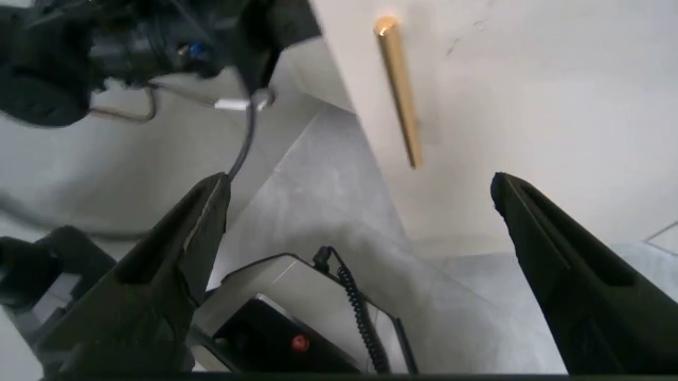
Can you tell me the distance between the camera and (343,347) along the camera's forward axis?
748mm

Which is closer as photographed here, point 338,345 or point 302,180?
point 338,345

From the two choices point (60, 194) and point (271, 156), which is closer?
point (60, 194)

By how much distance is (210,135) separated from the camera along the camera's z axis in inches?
38.51

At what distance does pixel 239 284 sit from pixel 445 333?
21.53 inches

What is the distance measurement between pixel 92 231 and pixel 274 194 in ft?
1.91

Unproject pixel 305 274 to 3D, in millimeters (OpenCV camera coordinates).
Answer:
(-81, 197, 813)

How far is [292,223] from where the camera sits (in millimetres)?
1212

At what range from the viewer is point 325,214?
1178 millimetres

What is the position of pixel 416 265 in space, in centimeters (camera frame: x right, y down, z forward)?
(22.1, 21.7, 101.3)

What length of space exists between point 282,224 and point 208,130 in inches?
16.53

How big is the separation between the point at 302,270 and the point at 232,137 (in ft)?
1.56

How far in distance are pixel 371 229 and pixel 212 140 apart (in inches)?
21.40

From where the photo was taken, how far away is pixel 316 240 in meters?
1.16

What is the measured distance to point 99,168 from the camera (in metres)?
0.77

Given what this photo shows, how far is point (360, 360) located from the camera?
2.425ft

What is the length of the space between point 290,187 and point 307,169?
0.09 meters

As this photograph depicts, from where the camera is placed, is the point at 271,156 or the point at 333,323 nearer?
the point at 333,323

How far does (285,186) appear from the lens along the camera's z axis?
1.27m

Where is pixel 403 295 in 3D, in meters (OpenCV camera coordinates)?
(0.180, 0.303, 1.003)

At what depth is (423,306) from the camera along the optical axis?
0.97m
